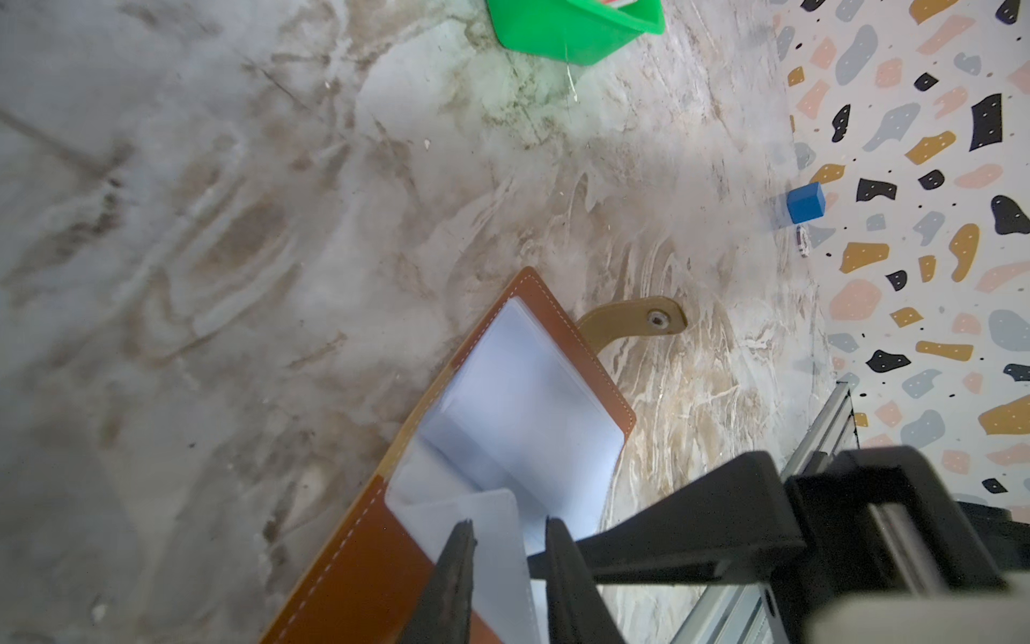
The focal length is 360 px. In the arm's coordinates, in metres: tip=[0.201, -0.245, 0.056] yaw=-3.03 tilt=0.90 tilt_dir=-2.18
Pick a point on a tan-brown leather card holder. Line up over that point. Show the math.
Tan-brown leather card holder: at (358, 570)
Spot straight below the gripper: (509, 539)
Gap right in the picture ≈ -0.025 m
Gap up in the picture ≈ -0.013 m
Picture right, in the arm's axes = (cos(yaw), sin(yaw)) = (cos(-3.03), sin(-3.03)) = (-0.994, -0.111)
Picture up, in the arm's axes = (-sin(yaw), cos(yaw)) = (0.111, -0.994)
Move = gap right * picture right + gap up * picture up = -0.025 * (-0.994, -0.111) + (-0.013) * (0.111, -0.994) = (0.023, 0.016) m
New position = tip + move = (0.201, -0.245) + (0.023, 0.016) = (0.224, -0.229) m
Length of the move = sqrt(0.023^2 + 0.016^2) = 0.028 m
Lined up before the move (within 0.02 m)? 0.028 >= 0.02, so no
